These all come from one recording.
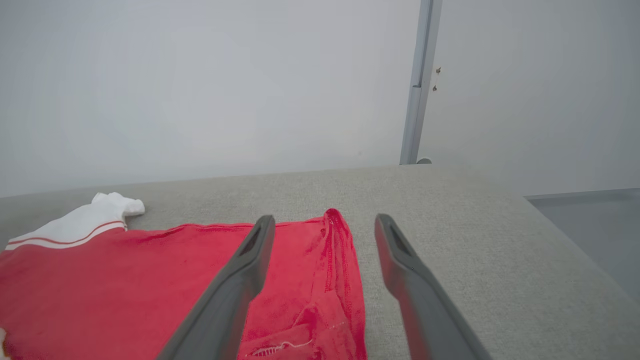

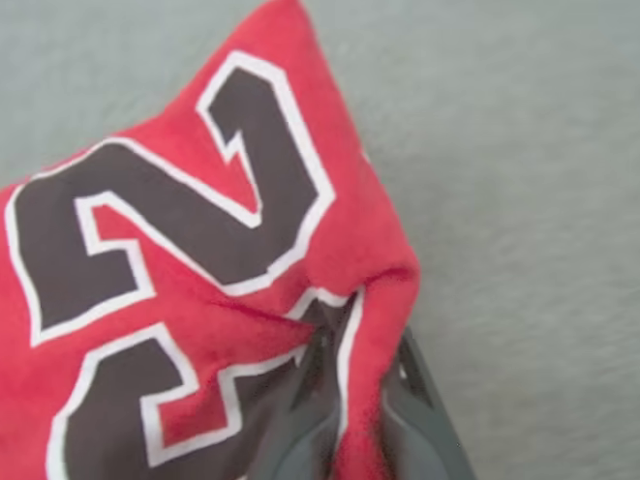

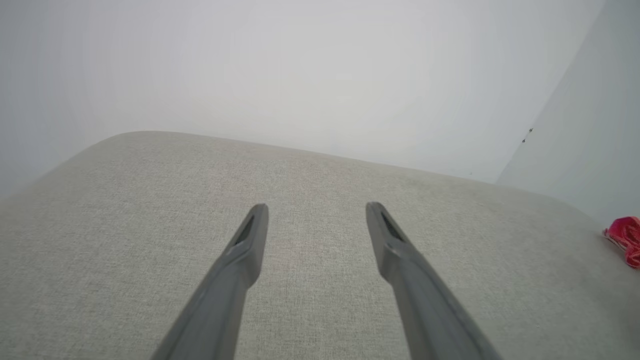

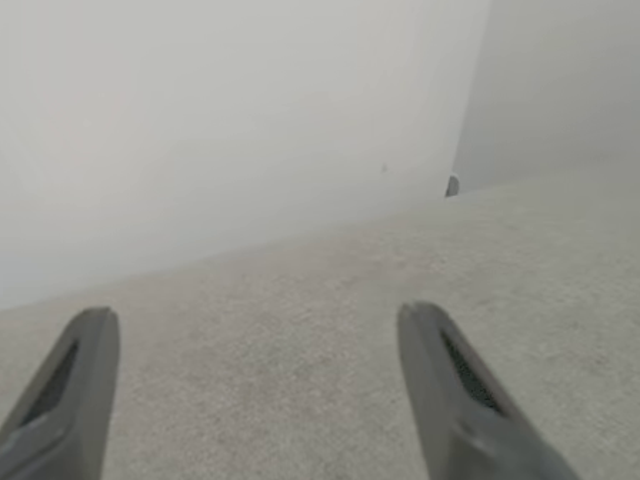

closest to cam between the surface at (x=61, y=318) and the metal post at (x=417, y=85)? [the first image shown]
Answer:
the surface at (x=61, y=318)
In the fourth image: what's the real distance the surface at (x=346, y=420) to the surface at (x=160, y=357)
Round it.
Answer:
3 inches
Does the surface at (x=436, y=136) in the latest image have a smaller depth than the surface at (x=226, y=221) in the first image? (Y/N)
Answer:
N
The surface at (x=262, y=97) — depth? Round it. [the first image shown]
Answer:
21 inches
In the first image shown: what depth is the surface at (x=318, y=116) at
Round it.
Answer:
22 inches
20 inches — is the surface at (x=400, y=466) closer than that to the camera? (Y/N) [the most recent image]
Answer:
Y
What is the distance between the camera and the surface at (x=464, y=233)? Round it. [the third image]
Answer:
14 inches
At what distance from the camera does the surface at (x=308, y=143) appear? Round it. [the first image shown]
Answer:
24 inches
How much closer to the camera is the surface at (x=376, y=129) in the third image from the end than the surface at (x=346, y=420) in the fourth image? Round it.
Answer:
4 inches
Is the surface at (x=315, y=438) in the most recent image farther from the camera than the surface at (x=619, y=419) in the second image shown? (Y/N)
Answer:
Y
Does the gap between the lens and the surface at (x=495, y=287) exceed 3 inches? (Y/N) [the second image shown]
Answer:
Y
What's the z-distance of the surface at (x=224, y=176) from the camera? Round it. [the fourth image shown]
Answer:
22 inches
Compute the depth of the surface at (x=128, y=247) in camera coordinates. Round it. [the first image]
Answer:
11 inches
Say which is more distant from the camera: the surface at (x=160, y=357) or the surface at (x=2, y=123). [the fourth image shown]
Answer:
the surface at (x=2, y=123)
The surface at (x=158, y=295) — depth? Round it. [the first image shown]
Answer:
9 inches
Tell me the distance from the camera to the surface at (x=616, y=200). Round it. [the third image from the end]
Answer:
6 inches
